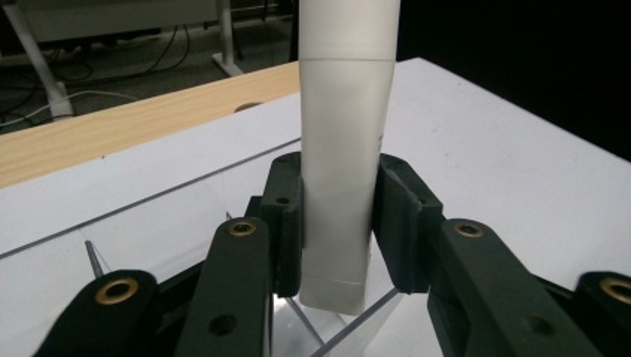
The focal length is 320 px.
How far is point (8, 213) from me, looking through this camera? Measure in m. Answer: It's 0.204 m away.
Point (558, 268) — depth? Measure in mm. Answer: 222 mm or so.
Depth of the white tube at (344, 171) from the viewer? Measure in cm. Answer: The camera is 9.1 cm from the white tube at (344, 171).
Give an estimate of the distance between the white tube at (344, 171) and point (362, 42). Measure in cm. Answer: About 3.4 cm apart.
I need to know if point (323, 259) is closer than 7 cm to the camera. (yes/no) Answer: No.
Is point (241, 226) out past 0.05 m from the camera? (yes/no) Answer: Yes.
